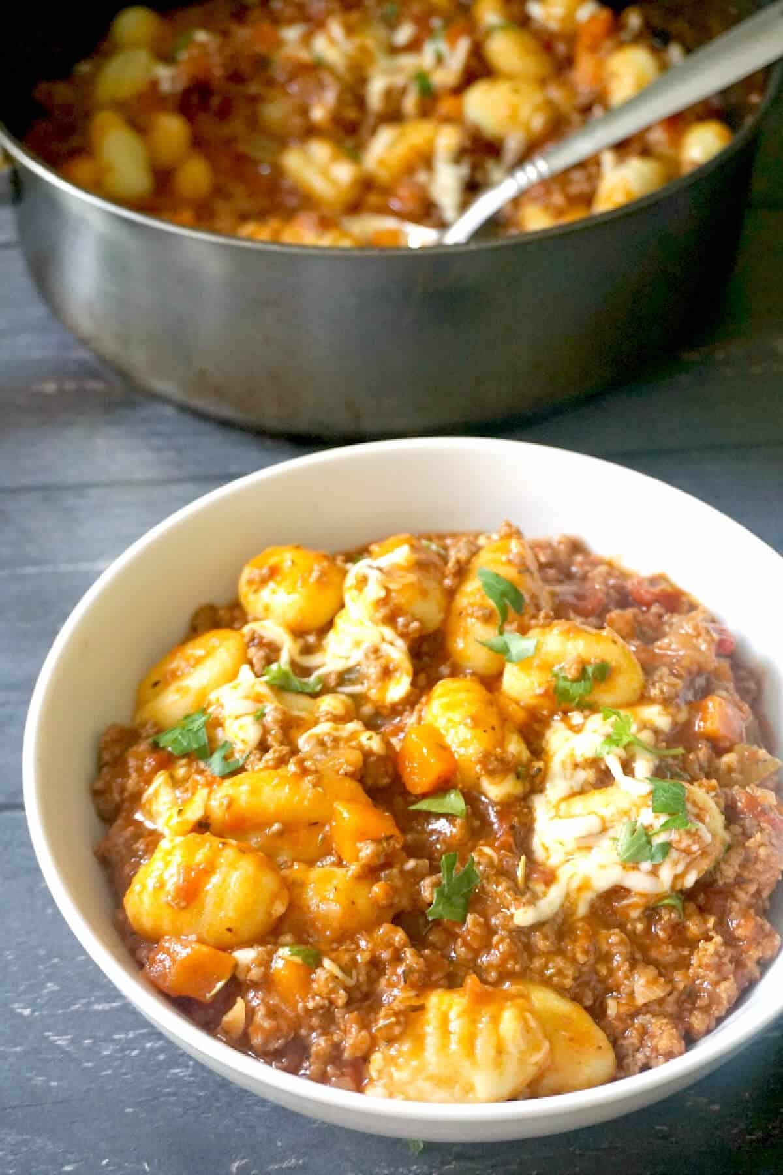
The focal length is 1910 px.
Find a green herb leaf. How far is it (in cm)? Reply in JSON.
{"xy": [628, 736], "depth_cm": 38.4}
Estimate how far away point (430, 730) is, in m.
0.394
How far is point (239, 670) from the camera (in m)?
0.416
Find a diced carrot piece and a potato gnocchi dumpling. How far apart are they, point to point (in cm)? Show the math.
Diced carrot piece: pixel (189, 969), depth ~ 36.5 cm
Potato gnocchi dumpling: pixel (464, 1048), depth ~ 34.8 cm
Difference across the image ~ 5.3 cm
Depth difference = 36.5 - 34.8 = 1.7 cm
Distance = sqrt(difference across the image**2 + depth difference**2) = sqrt(5.3**2 + 1.7**2) = 5.6 cm
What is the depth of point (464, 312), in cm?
48.2
